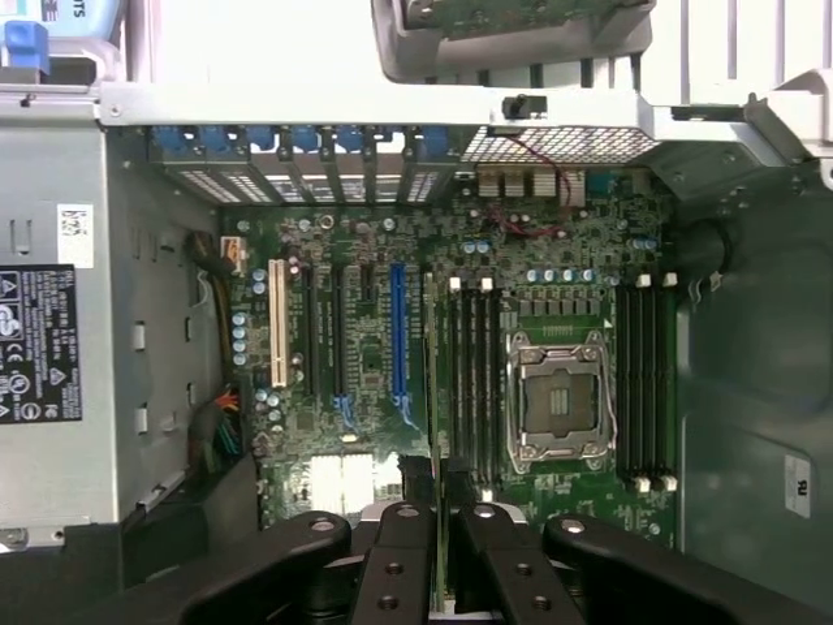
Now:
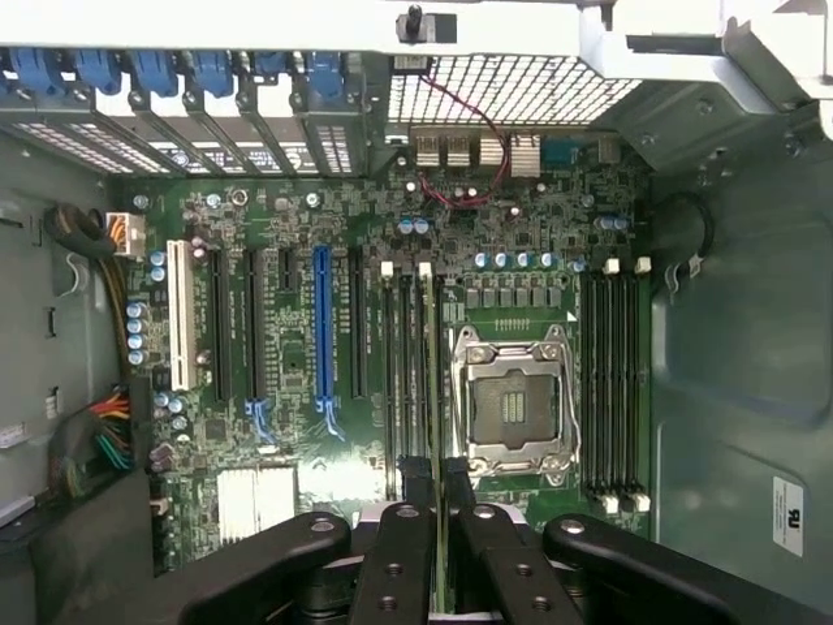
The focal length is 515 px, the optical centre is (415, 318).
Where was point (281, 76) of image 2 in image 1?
[396, 134]
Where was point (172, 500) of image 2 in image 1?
[267, 482]
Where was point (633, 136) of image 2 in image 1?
[666, 174]
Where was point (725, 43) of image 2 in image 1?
[746, 112]
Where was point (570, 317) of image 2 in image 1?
[607, 324]
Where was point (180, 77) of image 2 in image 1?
[319, 136]
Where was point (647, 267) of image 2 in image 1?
[674, 282]
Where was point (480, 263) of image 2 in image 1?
[532, 278]
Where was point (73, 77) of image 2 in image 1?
[235, 137]
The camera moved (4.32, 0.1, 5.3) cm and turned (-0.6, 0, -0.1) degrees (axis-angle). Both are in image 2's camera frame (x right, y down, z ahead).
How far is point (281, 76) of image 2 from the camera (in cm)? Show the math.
In image 1: (396, 134)
Lens distortion: small
With the camera's turn undone = (396, 134) rotated by (0.6, 0, 0.1) degrees = (396, 128)
Shift in x = 396 − 281 = 115 px
Pixels from centre = 396 − 415 = -19 px
Depth = (focal length × move right − pixels from centre × move ahead) ÷ shift = (515 × 4.32 − (-19) × 5.3) ÷ 115 = (2224.8 − (-100.7)) ÷ 115 = 2325.5 ÷ 115 = 20.2 cm
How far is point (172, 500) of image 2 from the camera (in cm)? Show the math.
In image 1: (267, 482)
Lens distortion: small
With the camera's turn undone = (267, 482) rotated by (0.6, 0, 0.1) degrees = (267, 476)
Shift in x = 267 − 172 = 95 px
Pixels from centre = 267 − 415 = -148 px
Depth = (focal length × move right − pixels from centre × move ahead) ÷ shift = (515 × 4.32 − (-148) × 5.3) ÷ 95 = (2224.8 − (-784.4)) ÷ 95 = 3009.2 ÷ 95 = 31.7 cm
